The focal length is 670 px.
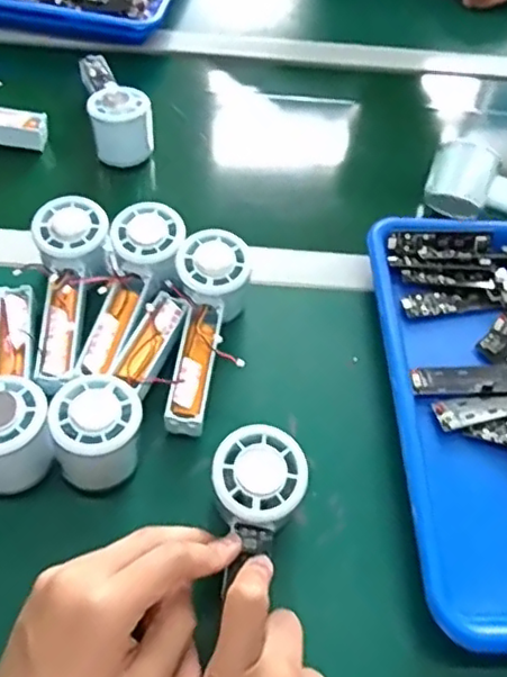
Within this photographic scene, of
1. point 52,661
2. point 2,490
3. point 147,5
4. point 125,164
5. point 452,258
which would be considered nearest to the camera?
point 52,661

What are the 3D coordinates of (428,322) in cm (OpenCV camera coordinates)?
(14.4, -1.4, 55.4)

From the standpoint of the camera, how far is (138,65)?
78.2cm

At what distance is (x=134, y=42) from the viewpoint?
75.8 centimetres

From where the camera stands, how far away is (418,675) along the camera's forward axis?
0.428 metres

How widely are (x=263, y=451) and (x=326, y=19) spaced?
90.7 cm

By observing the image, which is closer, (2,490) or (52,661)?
(52,661)

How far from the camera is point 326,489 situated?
1.582 ft

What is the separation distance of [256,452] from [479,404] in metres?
0.186

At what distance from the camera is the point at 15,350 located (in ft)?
1.584

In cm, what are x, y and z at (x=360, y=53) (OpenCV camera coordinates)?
(13.3, -35.5, 80.1)

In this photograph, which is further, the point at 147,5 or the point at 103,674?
the point at 147,5

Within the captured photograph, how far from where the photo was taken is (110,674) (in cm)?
35.5

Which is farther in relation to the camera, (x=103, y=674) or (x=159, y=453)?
(x=159, y=453)

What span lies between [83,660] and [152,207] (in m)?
0.321

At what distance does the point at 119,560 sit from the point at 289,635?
0.103 m

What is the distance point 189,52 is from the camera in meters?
0.791

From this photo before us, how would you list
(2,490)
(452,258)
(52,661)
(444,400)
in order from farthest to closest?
(452,258)
(444,400)
(2,490)
(52,661)

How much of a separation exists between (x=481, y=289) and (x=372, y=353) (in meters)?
0.115

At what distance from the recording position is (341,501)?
1.577 feet

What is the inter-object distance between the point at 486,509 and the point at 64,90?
688 mm

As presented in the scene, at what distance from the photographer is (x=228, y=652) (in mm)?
362

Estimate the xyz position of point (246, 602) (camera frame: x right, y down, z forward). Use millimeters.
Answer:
(-4, 134, 362)
